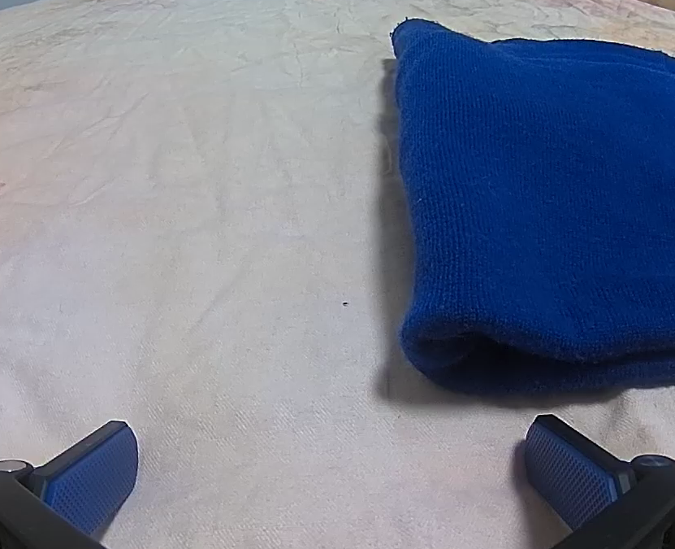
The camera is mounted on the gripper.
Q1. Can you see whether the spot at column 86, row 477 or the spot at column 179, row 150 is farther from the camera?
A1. the spot at column 179, row 150

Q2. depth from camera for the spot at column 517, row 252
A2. about 16.1 cm

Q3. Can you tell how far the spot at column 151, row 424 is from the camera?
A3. about 15.3 cm

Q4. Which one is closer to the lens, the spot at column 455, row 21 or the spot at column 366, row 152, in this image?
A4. the spot at column 366, row 152

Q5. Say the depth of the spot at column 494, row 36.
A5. about 43.7 cm

